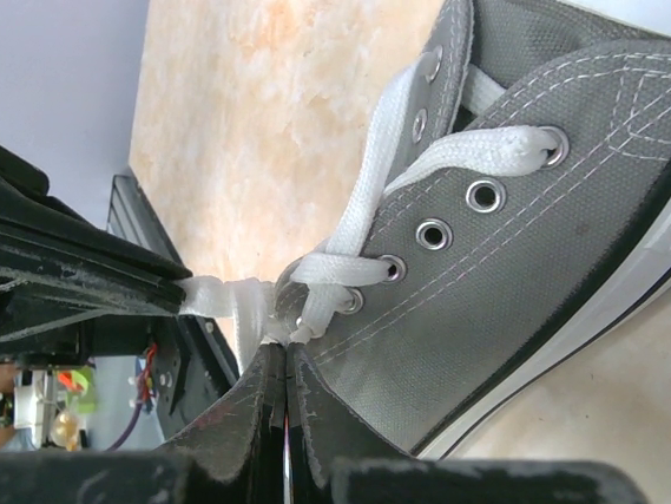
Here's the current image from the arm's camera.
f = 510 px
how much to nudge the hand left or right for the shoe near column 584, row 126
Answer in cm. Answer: right: 6.3 centimetres
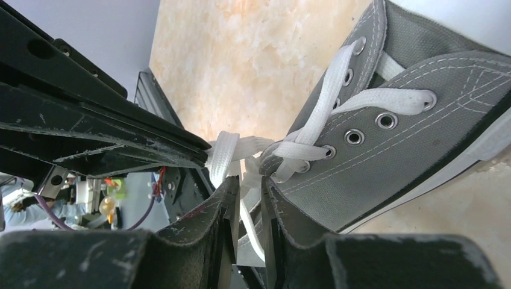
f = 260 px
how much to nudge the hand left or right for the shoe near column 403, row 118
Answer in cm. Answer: right: 7.0 centimetres
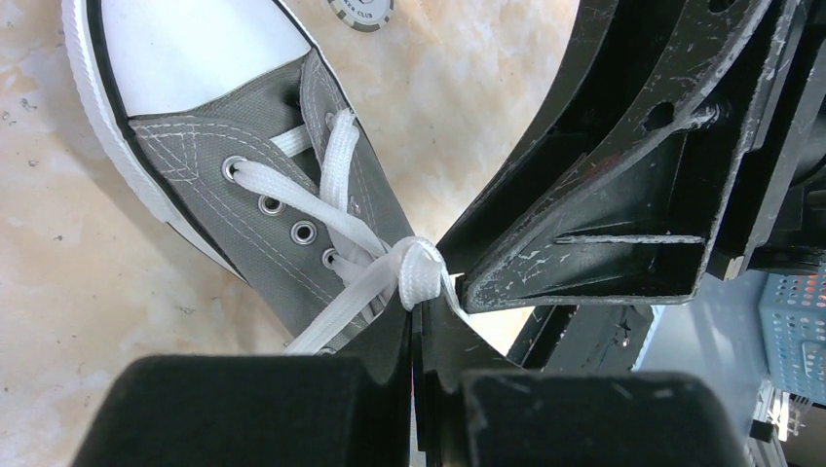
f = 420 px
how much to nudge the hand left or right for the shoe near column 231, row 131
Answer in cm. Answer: left: 6.1 centimetres
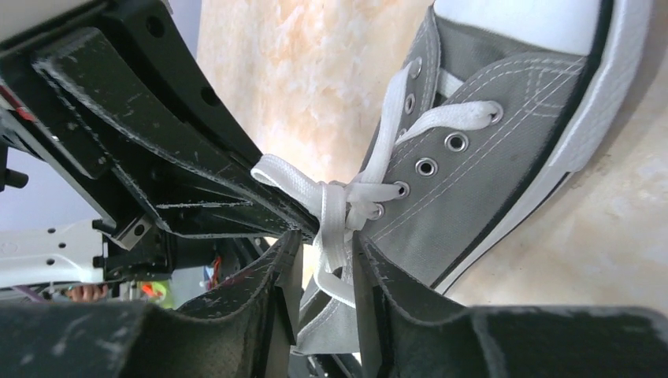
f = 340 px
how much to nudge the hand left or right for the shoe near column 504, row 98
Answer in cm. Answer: right: 6.7 centimetres
